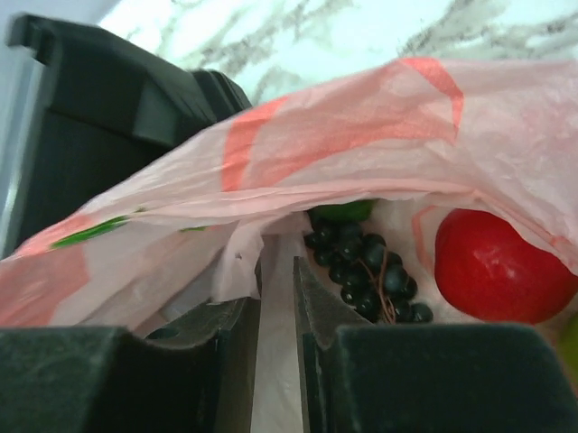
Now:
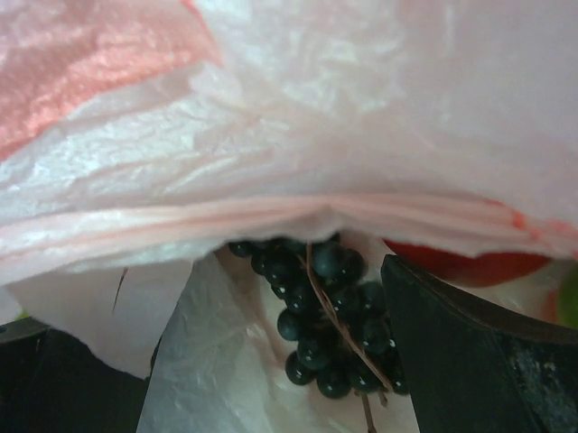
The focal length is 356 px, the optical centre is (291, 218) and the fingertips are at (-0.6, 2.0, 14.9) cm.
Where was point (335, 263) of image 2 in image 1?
[400, 283]
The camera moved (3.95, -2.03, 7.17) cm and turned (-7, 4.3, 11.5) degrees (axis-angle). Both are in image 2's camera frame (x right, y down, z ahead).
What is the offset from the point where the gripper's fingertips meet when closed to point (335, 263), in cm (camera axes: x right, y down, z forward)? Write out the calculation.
In image 1: (400, 283)
Lens distortion: small
Corrected for the turn = (400, 283) rotated by (7, -4.3, -11.5) degrees = (377, 219)
Shift in y = 219 - 263 = -44 px
Pixels from centre = 219 - 218 = 1 px
Depth = (focal length × move down - pixels from centre × move ahead) / shift = (356 × (-2.03) - 1 × 7.17) / (-44) = (-722.68 - 7.17) / (-44) = -729.85 / (-44) = 16.6 cm
Right of the camera = (x - centre x) × depth / focal length = (335 - 291) × 16.6 / 356 = 2.1 cm
Down from the camera = (y - centre y) × depth / focal length = (263 - 218) × 16.6 / 356 = 2.1 cm
Offset = (right, down, depth) - fingertips = (2.1, 2.1, 16.6) - (-0.6, 2.0, 14.9) = (2.7, 0.1, 1.7) cm
Would the fingertips close on that exact spot? maybe
